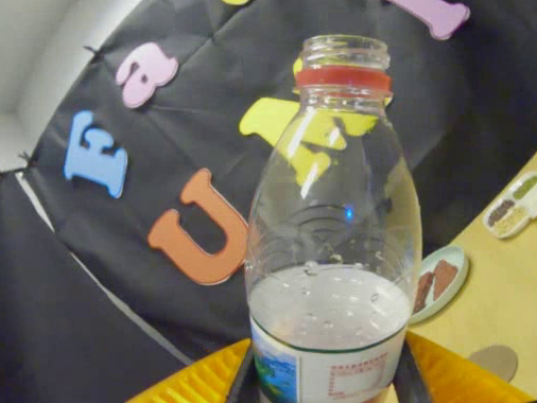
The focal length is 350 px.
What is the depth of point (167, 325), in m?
0.985
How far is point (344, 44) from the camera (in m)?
0.094
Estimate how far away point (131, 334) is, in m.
0.887
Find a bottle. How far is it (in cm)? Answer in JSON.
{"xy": [332, 258], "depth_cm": 9.6}
